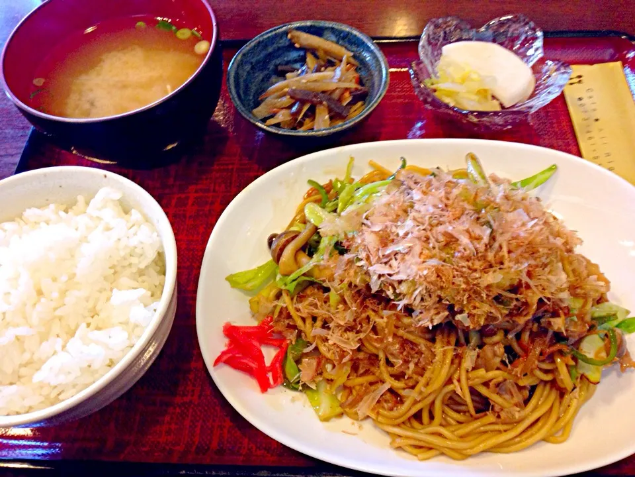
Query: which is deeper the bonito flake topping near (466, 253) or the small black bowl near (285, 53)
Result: The small black bowl
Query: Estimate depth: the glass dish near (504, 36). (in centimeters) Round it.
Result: 33 centimeters
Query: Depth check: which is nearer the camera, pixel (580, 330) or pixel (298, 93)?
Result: Pixel (580, 330)
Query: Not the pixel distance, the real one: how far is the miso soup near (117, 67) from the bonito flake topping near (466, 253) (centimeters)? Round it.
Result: 21 centimeters
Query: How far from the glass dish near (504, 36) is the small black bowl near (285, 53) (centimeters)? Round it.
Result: 14 centimeters
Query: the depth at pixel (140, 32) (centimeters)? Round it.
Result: 29 centimeters
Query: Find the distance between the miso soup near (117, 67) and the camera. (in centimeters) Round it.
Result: 28 centimeters
